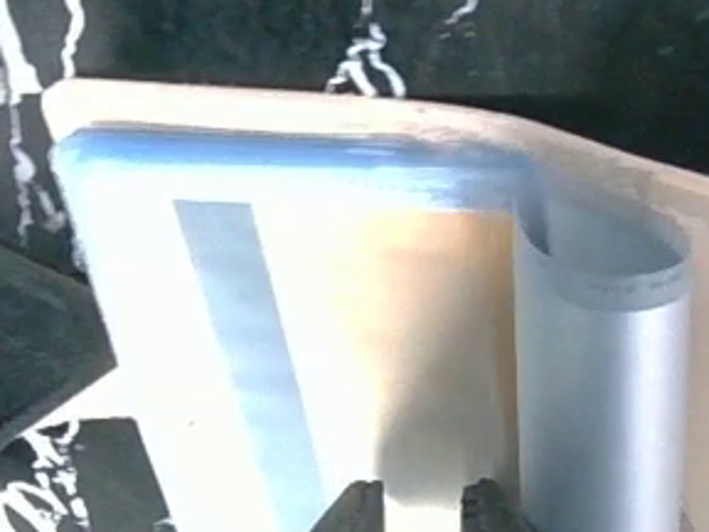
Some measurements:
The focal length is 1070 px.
[request] For the point at (358, 11) and the point at (286, 311), which is farther from the camera?
[reply] The point at (286, 311) is more distant.
[request] What's the distance to the point at (316, 395) from the camera position?
[reply] Depth: 15.8 cm.
[request] What is the true 3D distance from the point at (523, 306) to the point at (358, 11)?
[reply] Roughly 4.1 cm.
[request] How much farther off is the point at (436, 466) than the point at (685, 373)?
[reply] 3.4 cm more distance.
[request] i need the depth for the point at (523, 306)
[reply] That's 12.4 cm.
[request] quick q: the point at (685, 168) under 30 cm from the cam? Write 1 for yes and 0 for no.
[reply] 1
[request] How far apart, point to point, are the point at (316, 395) and the point at (685, 168)?
[reply] ~6.6 cm
